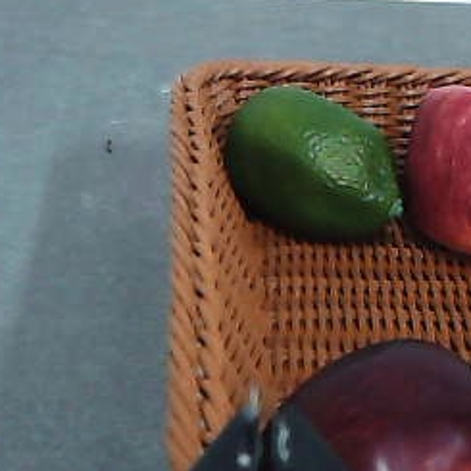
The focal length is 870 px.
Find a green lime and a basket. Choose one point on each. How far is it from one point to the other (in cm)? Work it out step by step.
Green lime: at (312, 168), depth ≈ 35.3 cm
Basket: at (270, 304), depth ≈ 34.0 cm
Difference in the image plane ≈ 5.7 cm
Depth difference = 35.3 - 34.0 = 1.3 cm
Straight-line distance = √(difference in the image plane² + depth difference²) = √(5.7² + 1.3²) = 5.8 cm
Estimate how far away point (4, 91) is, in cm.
52.1
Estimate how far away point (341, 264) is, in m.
0.366
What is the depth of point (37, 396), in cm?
30.4
